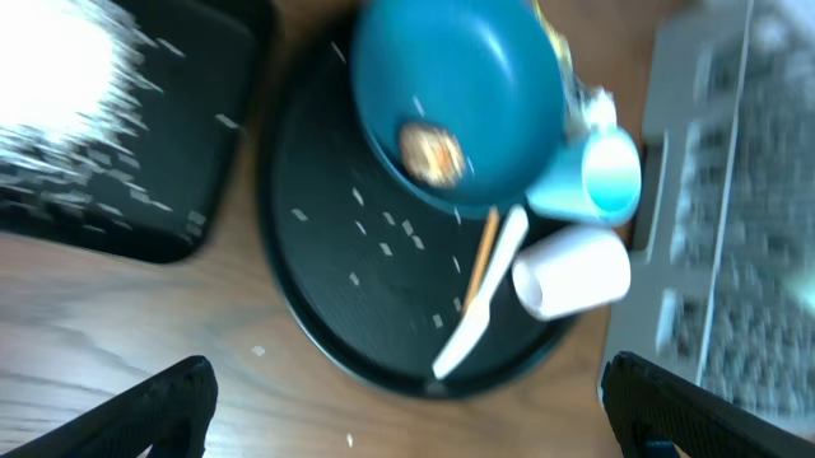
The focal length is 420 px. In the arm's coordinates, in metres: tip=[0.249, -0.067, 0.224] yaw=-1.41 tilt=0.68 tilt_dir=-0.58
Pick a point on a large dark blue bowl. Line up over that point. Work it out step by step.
Large dark blue bowl: pixel (453, 61)
Where the gripper would land: (254, 281)
Error right in the picture: about 0.164 m
Error up in the picture: about 0.192 m
Picture right, in the arm's axes = (cos(yaw), sin(yaw)) = (cos(-1.41), sin(-1.41)) = (0.160, -0.987)
Picture up, in the arm's axes = (-sin(yaw), cos(yaw)) = (0.987, 0.160)
Move = error right * picture right + error up * picture up = 0.164 * (0.160, -0.987) + 0.192 * (0.987, 0.160) = (0.216, -0.131) m
New position = tip + move = (0.249, -0.067) + (0.216, -0.131) = (0.465, -0.198) m
Distance to move = sqrt(0.216^2 + (-0.131)^2) = 0.253 m
Lined up already (within 0.02 m)? 0.253 >= 0.02, so no
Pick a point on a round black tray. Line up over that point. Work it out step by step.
Round black tray: pixel (369, 322)
Where the gripper would land: (254, 281)
Error right in the picture: about 0.089 m
Error up in the picture: about -0.037 m
Picture right, in the arm's axes = (cos(yaw), sin(yaw)) = (cos(-1.41), sin(-1.41)) = (0.160, -0.987)
Picture up, in the arm's axes = (-sin(yaw), cos(yaw)) = (0.987, 0.160)
Move = error right * picture right + error up * picture up = 0.089 * (0.160, -0.987) + (-0.037) * (0.987, 0.160) = (-0.022, -0.094) m
New position = tip + move = (0.249, -0.067) + (-0.022, -0.094) = (0.227, -0.161) m
Distance to move = sqrt((-0.022)^2 + (-0.094)^2) = 0.097 m
Lined up already (within 0.02 m)? 0.097 >= 0.02, so no
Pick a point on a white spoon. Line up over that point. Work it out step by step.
White spoon: pixel (474, 323)
Where the gripper would land: (254, 281)
Error right in the picture: about 0.190 m
Error up in the picture: about -0.045 m
Picture right, in the arm's axes = (cos(yaw), sin(yaw)) = (cos(-1.41), sin(-1.41)) = (0.160, -0.987)
Picture up, in the arm's axes = (-sin(yaw), cos(yaw)) = (0.987, 0.160)
Move = error right * picture right + error up * picture up = 0.190 * (0.160, -0.987) + (-0.045) * (0.987, 0.160) = (-0.014, -0.195) m
New position = tip + move = (0.249, -0.067) + (-0.014, -0.195) = (0.235, -0.262) m
Distance to move = sqrt((-0.014)^2 + (-0.195)^2) = 0.196 m
Lined up already (within 0.02 m)? 0.196 >= 0.02, so no
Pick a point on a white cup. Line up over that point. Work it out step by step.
White cup: pixel (573, 267)
Where the gripper would land: (254, 281)
Error right in the picture: about 0.255 m
Error up in the picture: about 0.008 m
Picture right, in the arm's axes = (cos(yaw), sin(yaw)) = (cos(-1.41), sin(-1.41)) = (0.160, -0.987)
Picture up, in the arm's axes = (-sin(yaw), cos(yaw)) = (0.987, 0.160)
Move = error right * picture right + error up * picture up = 0.255 * (0.160, -0.987) + 0.008 * (0.987, 0.160) = (0.049, -0.250) m
New position = tip + move = (0.249, -0.067) + (0.049, -0.250) = (0.298, -0.317) m
Distance to move = sqrt(0.049^2 + (-0.250)^2) = 0.255 m
Lined up already (within 0.02 m)? 0.255 >= 0.02, so no
